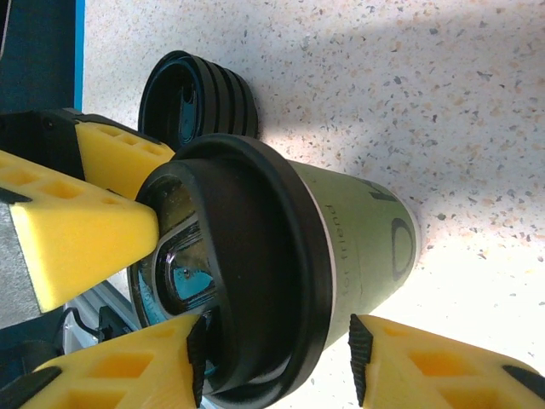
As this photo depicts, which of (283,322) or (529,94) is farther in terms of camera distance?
(529,94)

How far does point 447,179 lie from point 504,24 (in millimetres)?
69

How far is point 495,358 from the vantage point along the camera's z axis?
0.214 feet

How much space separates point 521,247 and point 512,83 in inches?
2.74

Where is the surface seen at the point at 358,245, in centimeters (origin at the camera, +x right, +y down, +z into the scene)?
(2.8, 1.2, 10.9)

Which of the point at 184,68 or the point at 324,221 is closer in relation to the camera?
the point at 324,221

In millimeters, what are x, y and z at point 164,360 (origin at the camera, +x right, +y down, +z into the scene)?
(-22, 30, 66)

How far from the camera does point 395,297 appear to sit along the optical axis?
0.179 m

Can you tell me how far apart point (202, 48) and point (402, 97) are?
0.650 feet

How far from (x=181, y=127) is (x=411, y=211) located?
0.569 feet

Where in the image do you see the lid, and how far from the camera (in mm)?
(255, 281), 83 mm

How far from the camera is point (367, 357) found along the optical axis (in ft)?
0.260

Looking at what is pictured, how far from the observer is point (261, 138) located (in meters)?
0.247

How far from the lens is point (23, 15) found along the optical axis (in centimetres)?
51.8

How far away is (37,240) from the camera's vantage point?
0.292 ft

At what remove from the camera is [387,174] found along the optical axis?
18.1cm

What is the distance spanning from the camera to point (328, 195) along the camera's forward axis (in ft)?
0.356

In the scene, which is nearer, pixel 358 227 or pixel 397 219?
pixel 358 227
